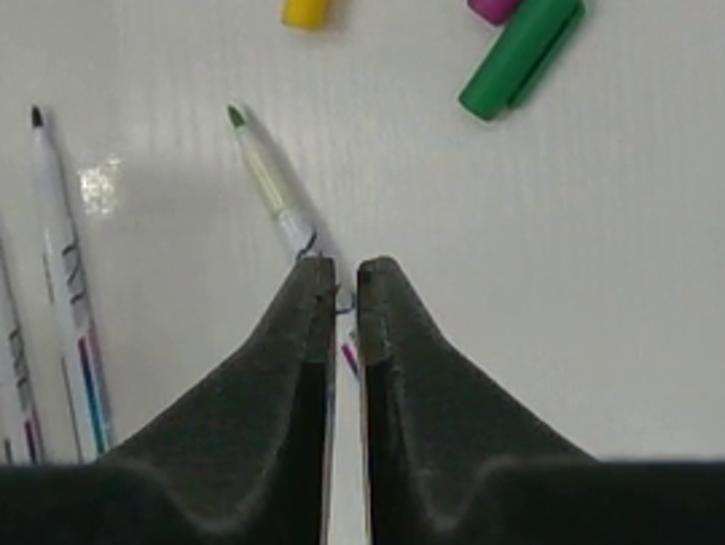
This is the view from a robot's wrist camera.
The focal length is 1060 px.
deeper of the spot at pixel (36, 167) and the spot at pixel (503, 114):
spot at pixel (36, 167)
camera depth of the spot at pixel (154, 514) (cm):
4.2
depth to the spot at pixel (283, 272) (cm):
30.0
direct distance the spot at pixel (283, 272)–the spot at pixel (208, 162) (cm):
3.9
range to the spot at pixel (95, 151) (cm):
31.6
